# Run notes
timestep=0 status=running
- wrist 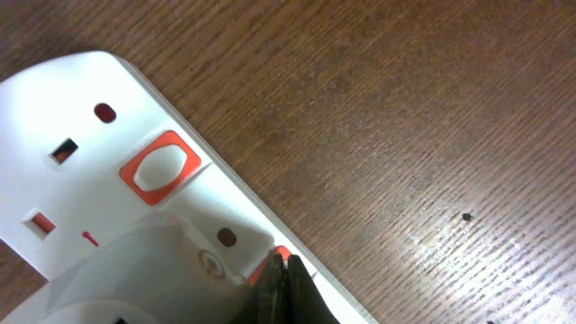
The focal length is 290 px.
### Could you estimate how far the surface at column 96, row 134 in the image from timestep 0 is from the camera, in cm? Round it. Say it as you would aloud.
nine centimetres

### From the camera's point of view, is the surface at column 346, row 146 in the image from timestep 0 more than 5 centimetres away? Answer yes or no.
yes

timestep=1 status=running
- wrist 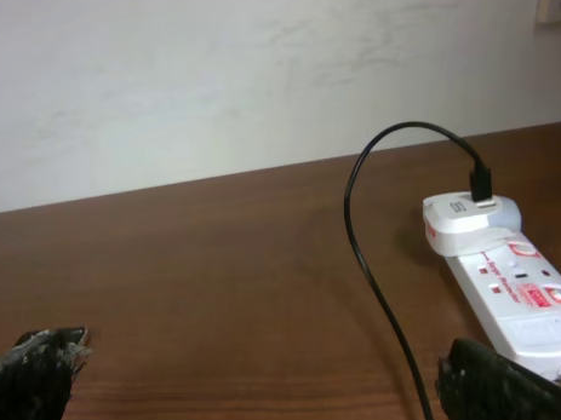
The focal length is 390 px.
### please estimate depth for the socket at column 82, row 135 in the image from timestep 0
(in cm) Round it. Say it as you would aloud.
nine centimetres

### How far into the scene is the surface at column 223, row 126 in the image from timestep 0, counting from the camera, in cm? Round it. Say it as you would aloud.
twelve centimetres

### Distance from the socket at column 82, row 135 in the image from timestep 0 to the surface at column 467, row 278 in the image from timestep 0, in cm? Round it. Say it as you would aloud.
seventeen centimetres

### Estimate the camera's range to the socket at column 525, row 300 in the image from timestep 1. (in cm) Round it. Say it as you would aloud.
twenty-eight centimetres

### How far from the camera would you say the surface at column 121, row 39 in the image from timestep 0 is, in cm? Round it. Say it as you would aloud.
twelve centimetres

